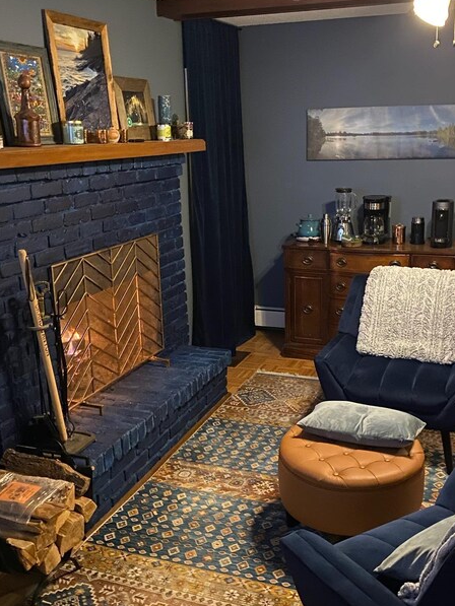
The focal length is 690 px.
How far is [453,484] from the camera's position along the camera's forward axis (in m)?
2.33

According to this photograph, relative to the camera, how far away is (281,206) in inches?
223

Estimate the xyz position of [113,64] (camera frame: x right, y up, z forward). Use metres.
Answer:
(-0.65, 1.37, 3.96)

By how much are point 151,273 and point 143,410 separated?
1064 mm

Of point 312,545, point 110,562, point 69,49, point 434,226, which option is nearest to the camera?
point 312,545

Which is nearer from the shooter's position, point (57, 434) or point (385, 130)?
point (57, 434)

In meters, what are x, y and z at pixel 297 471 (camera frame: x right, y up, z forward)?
(0.28, -0.67, 2.76)

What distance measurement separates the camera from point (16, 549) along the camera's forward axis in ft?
8.14

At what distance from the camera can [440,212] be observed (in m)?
4.84

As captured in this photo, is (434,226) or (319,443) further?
(434,226)

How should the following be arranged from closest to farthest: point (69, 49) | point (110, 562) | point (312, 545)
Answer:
point (312, 545) < point (110, 562) < point (69, 49)

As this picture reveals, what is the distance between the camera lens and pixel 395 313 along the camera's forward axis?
3.83 meters

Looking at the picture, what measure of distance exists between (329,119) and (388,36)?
74 centimetres

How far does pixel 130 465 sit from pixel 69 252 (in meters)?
1.09

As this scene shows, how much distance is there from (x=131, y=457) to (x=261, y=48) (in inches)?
139

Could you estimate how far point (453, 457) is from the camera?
3.57 metres

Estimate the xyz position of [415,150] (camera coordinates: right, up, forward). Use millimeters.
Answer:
(1429, 1156, 5156)

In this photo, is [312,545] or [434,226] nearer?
[312,545]

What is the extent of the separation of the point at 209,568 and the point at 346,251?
2746 mm

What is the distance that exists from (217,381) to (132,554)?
1627 mm

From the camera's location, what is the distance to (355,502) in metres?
2.63

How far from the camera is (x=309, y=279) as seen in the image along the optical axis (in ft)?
16.7

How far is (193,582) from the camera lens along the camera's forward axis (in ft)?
8.86
